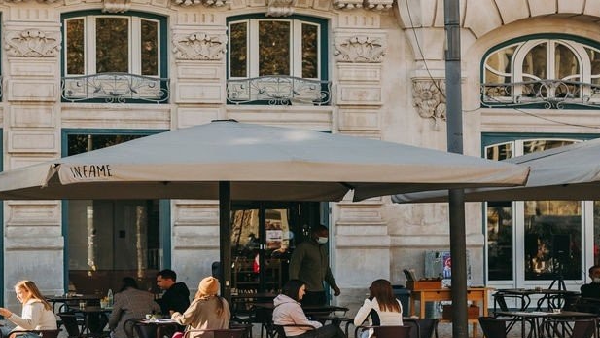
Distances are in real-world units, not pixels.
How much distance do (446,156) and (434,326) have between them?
1.78 metres

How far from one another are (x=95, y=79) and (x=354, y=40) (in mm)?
4080

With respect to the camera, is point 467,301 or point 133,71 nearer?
point 467,301

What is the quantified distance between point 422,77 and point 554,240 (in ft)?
11.6

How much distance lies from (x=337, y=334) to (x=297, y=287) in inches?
29.4

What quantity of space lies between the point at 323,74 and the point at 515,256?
426 centimetres

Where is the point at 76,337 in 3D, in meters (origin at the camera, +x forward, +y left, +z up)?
(17.51, 2.42, -1.82)

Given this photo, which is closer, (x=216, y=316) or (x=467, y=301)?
(x=216, y=316)

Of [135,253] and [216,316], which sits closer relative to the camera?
[216,316]

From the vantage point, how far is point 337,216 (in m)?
25.3

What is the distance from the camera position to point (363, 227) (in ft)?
82.8

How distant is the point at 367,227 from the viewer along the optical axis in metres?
25.3

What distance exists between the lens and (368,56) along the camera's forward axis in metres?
25.4

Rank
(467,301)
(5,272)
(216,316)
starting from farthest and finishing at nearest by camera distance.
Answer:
(5,272), (467,301), (216,316)

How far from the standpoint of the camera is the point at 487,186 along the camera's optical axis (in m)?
16.7

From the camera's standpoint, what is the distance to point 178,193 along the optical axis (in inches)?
769

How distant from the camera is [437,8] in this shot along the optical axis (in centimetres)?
2545

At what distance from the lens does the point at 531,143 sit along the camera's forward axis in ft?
86.1

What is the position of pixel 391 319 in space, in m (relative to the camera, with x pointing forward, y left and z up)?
(15.76, -0.88, -1.45)

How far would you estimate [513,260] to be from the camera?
26253 millimetres

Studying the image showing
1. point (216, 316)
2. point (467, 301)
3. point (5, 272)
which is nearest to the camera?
point (216, 316)

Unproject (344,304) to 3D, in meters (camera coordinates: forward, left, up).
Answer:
(24.87, -0.68, -2.06)

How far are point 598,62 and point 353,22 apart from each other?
13.9 ft
